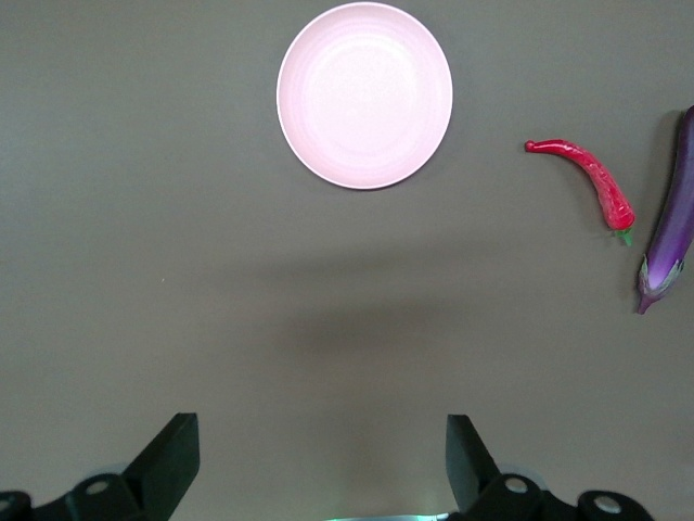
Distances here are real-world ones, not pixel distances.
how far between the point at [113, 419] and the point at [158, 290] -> about 21.4 centimeters
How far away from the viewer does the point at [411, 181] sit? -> about 50.7 centimeters
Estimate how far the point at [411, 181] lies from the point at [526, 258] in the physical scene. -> about 17.5 centimeters
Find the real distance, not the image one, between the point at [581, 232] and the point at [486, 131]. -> about 17.4 centimeters
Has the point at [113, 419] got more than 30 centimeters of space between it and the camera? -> yes
